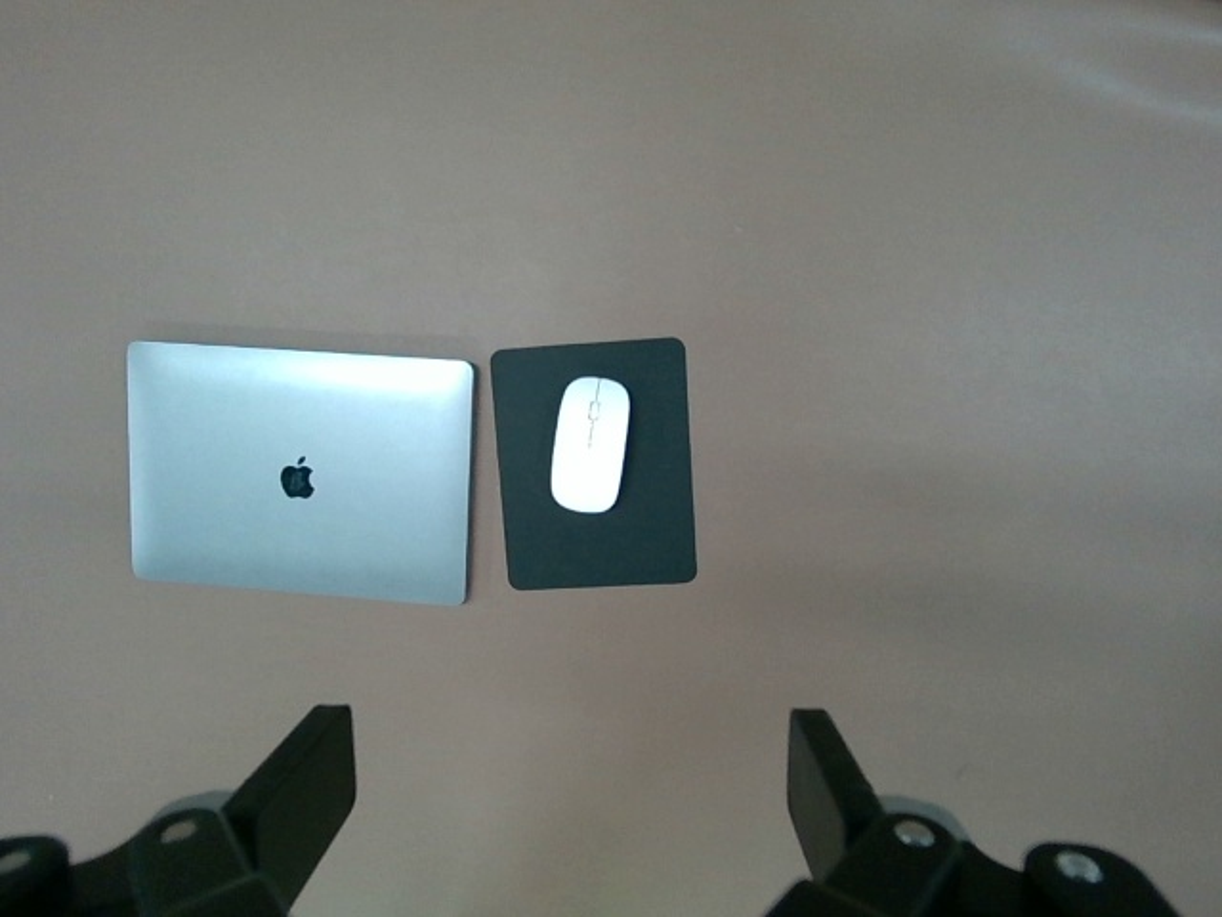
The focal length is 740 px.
[request] Which side of the white mouse, left or right in the camera view, faces away from the laptop?
[reply] Right
[request] In a swap of the white mouse and the laptop, is the laptop's trip across the image toward the left or right?
[reply] Right
[request] If held right in front of the wrist camera, which would block less of the view, the white mouse or the laptop?
[reply] The white mouse
[request] From a fixed spot the same distance from both, which of the laptop or the white mouse would need more zoom to fill the frame?
[reply] The white mouse
